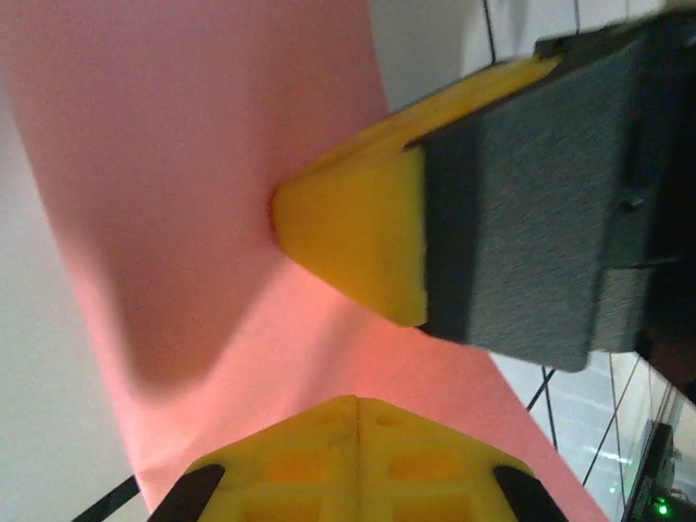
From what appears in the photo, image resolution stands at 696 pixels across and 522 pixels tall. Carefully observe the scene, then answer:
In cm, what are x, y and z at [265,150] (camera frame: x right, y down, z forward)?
(-1.8, -2.5, 9.7)

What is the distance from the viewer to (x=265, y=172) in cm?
9.7

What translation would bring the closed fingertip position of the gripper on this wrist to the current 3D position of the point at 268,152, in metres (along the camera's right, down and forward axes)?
(-0.019, -0.059, 0.004)

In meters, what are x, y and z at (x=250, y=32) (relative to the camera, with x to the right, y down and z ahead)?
(-0.021, -0.050, 0.093)

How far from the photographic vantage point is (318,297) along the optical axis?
0.109 meters

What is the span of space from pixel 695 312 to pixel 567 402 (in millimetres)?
186

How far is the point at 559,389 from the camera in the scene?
9.07 inches

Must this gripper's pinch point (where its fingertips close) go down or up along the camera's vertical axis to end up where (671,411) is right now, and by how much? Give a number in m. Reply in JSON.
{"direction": "down", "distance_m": 0.129}

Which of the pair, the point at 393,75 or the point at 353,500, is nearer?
the point at 353,500

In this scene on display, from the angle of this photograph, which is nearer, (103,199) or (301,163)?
(103,199)

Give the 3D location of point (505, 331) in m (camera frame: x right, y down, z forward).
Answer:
(0.030, 0.013, 0.080)

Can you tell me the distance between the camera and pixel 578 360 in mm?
83

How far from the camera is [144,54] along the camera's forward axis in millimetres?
78

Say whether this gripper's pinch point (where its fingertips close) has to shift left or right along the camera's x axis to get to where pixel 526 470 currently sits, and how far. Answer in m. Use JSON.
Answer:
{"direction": "right", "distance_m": 0.025}

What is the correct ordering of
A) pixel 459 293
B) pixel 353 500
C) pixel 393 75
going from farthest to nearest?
pixel 393 75
pixel 459 293
pixel 353 500

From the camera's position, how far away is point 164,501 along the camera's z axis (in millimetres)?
56

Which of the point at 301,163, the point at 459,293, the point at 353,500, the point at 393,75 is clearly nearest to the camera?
the point at 353,500

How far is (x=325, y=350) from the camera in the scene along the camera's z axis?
112 millimetres

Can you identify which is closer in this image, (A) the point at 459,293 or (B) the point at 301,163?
(A) the point at 459,293

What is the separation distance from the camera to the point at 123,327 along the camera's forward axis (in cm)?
7.8

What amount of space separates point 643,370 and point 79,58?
1.450 ft

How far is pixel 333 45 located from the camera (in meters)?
0.109

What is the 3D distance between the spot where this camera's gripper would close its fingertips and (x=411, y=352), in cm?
4.6

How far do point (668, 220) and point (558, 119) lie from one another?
34mm

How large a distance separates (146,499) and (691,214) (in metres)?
0.114

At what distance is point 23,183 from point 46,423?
0.039m

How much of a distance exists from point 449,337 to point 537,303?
0.67 inches
